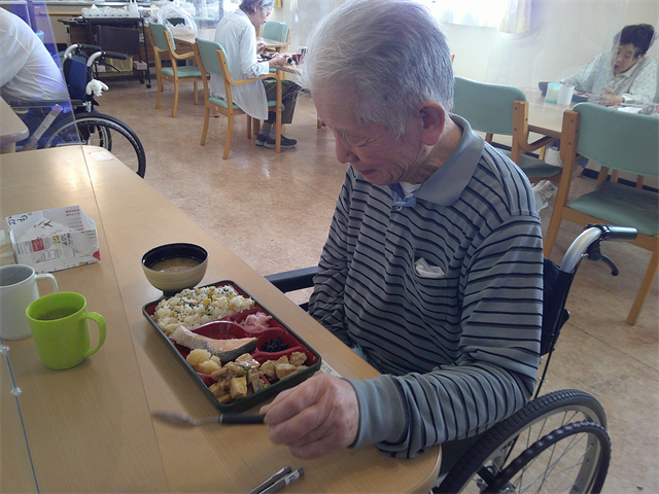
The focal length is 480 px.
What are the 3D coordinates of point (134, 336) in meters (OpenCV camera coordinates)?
(-0.32, 0.15, 0.81)

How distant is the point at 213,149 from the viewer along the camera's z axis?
4.37 m

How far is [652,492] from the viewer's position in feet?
4.73

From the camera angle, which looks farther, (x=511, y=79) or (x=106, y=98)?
(x=106, y=98)

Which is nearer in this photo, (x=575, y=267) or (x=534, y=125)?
(x=575, y=267)

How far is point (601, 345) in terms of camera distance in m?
2.07

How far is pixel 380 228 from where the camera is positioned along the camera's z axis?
0.99m

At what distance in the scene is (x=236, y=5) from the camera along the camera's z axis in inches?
299

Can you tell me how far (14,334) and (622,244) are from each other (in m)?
3.24

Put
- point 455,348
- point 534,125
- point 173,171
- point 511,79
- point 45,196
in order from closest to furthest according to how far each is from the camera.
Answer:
point 455,348, point 45,196, point 534,125, point 173,171, point 511,79

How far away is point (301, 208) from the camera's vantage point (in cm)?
328

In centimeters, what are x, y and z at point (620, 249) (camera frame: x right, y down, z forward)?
(177, 2, 295)

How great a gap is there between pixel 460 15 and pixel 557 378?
14.0 feet

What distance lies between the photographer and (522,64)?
447cm

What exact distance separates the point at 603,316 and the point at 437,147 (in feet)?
6.14

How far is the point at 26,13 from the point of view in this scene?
1203 mm

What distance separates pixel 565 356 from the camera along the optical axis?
199 cm

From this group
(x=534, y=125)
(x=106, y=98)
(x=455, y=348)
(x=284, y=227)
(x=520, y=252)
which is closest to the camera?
(x=520, y=252)

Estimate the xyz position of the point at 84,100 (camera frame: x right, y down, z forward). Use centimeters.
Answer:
(-152, -91, 301)

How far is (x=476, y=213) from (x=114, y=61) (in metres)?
7.23

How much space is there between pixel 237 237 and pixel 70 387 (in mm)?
2189

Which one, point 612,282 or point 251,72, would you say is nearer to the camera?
point 612,282

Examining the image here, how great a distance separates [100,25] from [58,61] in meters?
6.04
